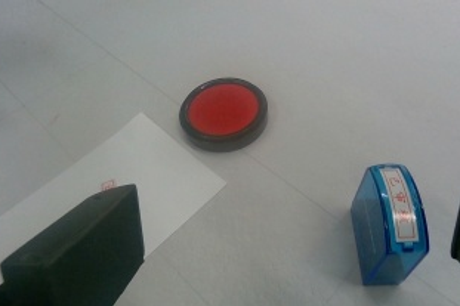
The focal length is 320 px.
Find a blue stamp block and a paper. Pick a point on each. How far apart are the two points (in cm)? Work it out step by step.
Blue stamp block: at (386, 210), depth ≈ 14.7 cm
Paper: at (139, 158), depth ≈ 24.6 cm
Offset in the image plane ≈ 15.5 cm
Depth offset = 24.6 - 14.7 = 9.9 cm
Straight-line distance = √(offset in the image plane² + depth offset²) = √(15.5² + 9.9²) = 18.4 cm
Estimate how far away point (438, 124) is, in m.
0.243
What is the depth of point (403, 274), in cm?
16.6
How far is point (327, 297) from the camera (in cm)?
18.3
